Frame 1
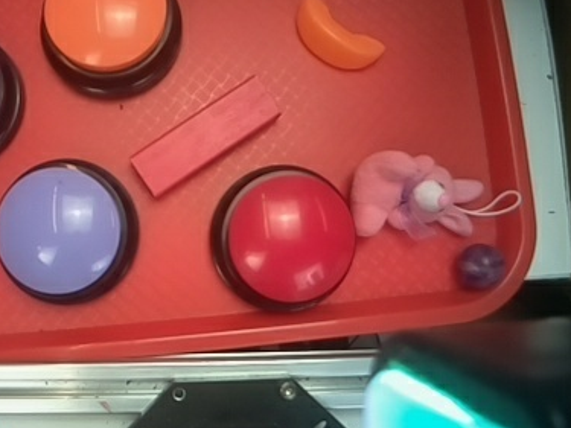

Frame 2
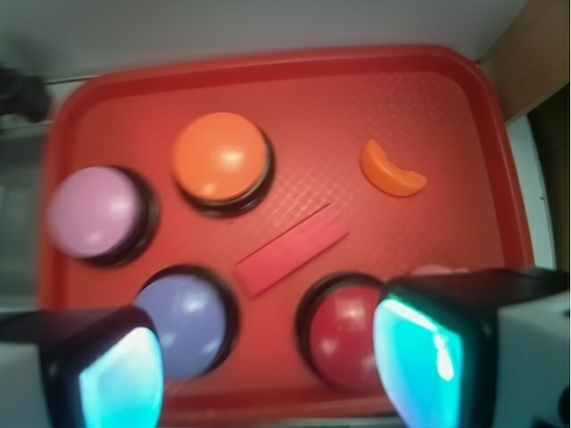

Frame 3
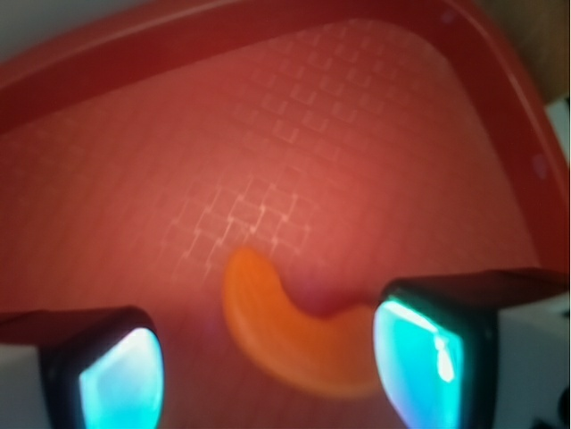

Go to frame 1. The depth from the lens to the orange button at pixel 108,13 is 27 centimetres.
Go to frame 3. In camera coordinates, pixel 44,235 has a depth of 10 centimetres.
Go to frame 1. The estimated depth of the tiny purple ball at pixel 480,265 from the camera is 32 centimetres.
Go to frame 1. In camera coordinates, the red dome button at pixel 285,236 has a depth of 27 centimetres.
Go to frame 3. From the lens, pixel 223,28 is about 11 centimetres away.
